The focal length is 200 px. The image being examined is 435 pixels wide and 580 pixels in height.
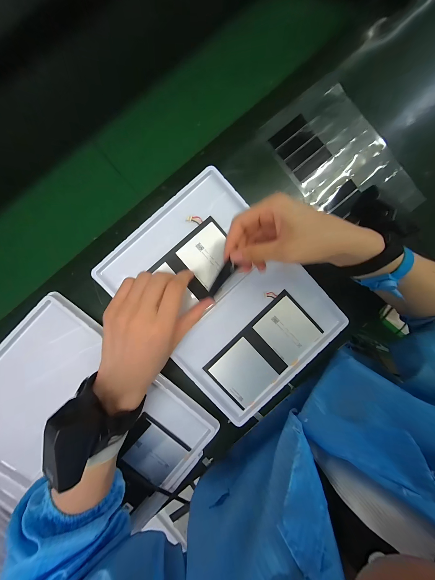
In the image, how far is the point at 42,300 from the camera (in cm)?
29.3

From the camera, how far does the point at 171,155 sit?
32.9cm

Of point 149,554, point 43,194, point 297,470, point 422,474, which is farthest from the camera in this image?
point 43,194

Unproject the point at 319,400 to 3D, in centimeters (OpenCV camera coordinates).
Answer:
(13.5, 14.6, 27.0)

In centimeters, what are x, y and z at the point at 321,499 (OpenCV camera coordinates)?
(8.7, 17.5, 17.1)

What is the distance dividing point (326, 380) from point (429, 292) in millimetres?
166

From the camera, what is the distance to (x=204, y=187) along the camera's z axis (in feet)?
0.983

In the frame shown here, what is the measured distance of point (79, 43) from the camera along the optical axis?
0.329 m

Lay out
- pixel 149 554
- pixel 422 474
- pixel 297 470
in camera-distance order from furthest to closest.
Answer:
pixel 149 554, pixel 297 470, pixel 422 474

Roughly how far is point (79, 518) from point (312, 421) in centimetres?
26.9

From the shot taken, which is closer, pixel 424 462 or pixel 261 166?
pixel 424 462

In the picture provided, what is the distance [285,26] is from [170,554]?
0.783 m

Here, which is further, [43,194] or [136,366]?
[43,194]

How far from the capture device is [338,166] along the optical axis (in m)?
0.322

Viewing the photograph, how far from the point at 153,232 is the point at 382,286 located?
1.003 feet

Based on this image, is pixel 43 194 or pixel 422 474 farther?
pixel 43 194

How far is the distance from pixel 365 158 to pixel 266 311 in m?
0.292

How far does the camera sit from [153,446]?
315mm

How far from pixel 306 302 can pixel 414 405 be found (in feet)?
0.540

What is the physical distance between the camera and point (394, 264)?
219mm

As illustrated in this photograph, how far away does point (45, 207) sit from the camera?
1.030ft

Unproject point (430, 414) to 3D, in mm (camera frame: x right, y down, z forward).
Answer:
(192, 113, 184)

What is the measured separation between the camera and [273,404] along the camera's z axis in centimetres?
34.1
